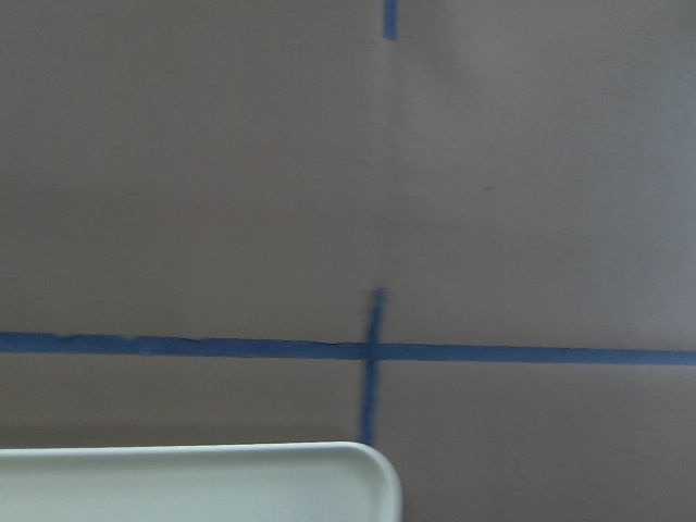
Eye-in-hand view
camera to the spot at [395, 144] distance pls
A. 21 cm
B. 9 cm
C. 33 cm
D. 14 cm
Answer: C.
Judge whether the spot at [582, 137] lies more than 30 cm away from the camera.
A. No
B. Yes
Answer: B.
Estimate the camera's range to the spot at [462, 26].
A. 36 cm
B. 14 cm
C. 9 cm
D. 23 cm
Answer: A.
